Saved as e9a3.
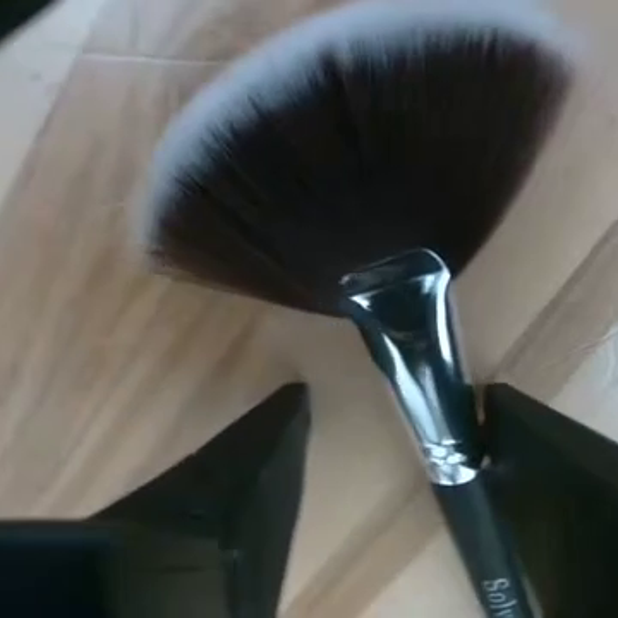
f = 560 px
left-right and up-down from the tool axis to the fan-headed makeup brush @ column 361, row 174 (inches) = 0.3 left, 1.8 up
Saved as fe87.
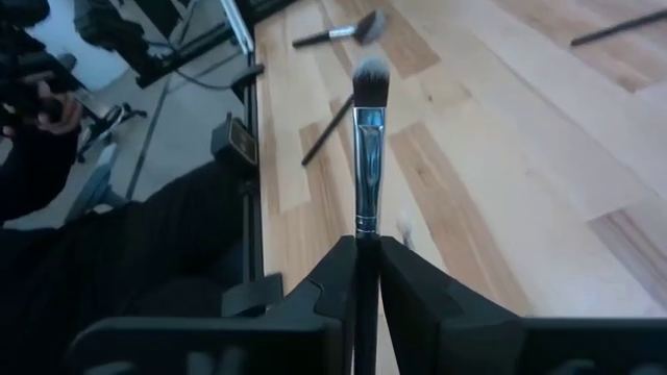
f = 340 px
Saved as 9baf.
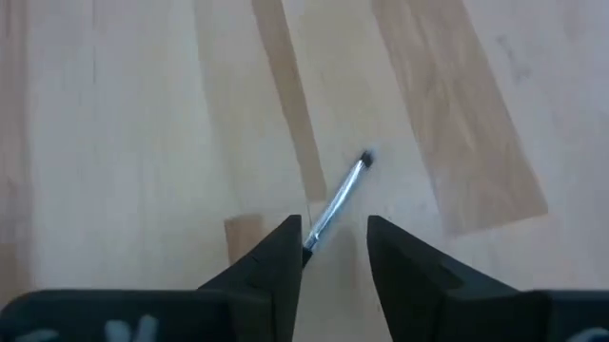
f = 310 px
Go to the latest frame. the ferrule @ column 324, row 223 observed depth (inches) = 5.0
